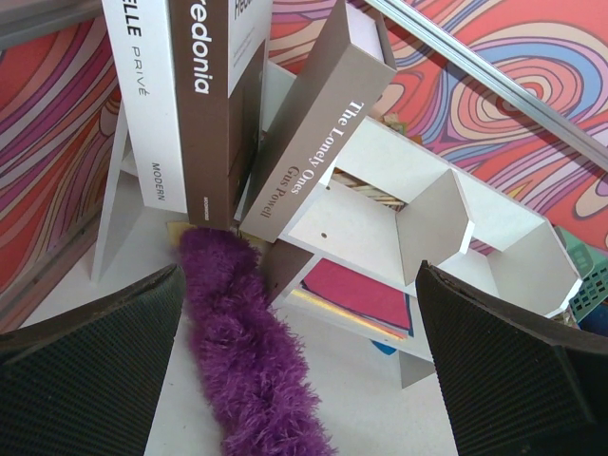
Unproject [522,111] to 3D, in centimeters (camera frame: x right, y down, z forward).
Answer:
(41.8, -22.3, 71.0)

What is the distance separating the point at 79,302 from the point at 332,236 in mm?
365

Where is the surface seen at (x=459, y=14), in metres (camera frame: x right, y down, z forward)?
(0.259, -0.356, 0.617)

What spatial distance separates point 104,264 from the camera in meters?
0.538

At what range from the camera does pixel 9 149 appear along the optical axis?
381 millimetres

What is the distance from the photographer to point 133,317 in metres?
0.103

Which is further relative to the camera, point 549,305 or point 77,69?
point 549,305

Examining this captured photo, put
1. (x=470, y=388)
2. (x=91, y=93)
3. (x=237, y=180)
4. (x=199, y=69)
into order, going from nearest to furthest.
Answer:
1. (x=470, y=388)
2. (x=199, y=69)
3. (x=237, y=180)
4. (x=91, y=93)

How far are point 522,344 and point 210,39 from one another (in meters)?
0.253

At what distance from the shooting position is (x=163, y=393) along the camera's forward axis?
0.497 metres

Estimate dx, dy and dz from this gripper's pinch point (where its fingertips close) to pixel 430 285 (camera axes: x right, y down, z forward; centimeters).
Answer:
(4.7, 0.3, -1.6)

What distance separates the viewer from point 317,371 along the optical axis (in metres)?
0.630

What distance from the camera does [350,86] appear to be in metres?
0.285

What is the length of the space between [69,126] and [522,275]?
0.659 metres

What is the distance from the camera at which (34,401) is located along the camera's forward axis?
66mm

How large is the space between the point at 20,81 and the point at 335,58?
296 millimetres

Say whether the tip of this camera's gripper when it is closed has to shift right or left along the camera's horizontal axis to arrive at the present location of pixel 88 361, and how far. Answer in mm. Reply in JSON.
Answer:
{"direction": "left", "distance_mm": 46}

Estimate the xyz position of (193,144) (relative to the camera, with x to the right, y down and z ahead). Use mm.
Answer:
(-92, -68, 307)

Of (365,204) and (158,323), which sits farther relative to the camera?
(365,204)

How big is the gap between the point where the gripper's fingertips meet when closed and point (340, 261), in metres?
0.318

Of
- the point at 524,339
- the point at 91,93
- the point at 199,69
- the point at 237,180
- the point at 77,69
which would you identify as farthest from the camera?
the point at 91,93

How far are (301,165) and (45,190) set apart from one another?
0.373 metres

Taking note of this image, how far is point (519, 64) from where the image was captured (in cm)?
65.5

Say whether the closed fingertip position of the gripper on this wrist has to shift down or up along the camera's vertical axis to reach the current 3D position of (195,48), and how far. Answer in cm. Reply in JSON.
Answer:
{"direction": "up", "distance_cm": 14.0}

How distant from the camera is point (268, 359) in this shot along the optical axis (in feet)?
1.655

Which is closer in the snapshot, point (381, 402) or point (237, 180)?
point (237, 180)

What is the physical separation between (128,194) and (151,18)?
298 millimetres
